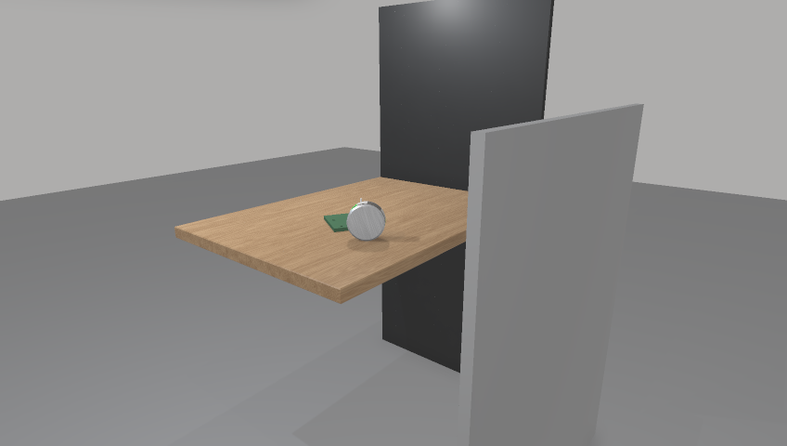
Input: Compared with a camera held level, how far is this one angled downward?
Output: 17°.
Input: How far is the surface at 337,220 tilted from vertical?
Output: 90°.
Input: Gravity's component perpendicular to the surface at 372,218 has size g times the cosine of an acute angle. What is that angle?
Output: 90°.
